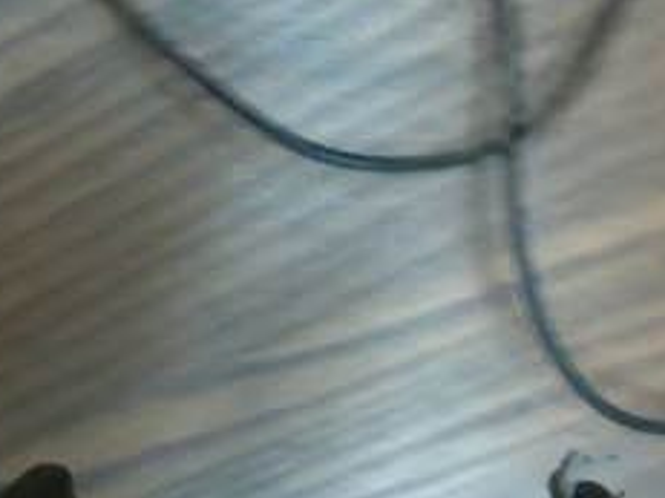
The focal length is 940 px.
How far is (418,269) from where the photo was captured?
234 mm

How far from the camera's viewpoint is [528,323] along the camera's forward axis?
0.24 m

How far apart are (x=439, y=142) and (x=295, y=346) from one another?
0.06 meters

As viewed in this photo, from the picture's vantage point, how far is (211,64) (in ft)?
0.72

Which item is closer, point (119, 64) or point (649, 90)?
point (119, 64)

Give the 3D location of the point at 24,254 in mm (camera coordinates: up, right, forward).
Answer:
(-1, -72, 219)

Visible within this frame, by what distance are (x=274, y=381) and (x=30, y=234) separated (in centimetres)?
6.8

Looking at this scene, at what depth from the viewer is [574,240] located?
0.24 meters

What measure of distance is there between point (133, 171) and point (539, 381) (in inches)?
4.55

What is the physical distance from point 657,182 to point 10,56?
0.534ft

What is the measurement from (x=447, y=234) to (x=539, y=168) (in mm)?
29

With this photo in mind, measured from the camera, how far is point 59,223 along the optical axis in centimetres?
21.9

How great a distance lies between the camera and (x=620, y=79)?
0.771 ft

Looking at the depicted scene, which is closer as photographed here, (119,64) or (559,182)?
(119,64)

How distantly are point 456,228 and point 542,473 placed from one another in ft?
0.23

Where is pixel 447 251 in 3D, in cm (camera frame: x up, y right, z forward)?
(0.0, 2.9, 23.5)

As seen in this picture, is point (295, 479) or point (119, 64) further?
point (295, 479)

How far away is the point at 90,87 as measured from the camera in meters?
0.21

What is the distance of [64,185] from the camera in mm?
218

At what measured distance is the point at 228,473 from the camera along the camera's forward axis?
235 mm

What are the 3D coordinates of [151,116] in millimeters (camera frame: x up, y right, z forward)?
(31, -43, 218)
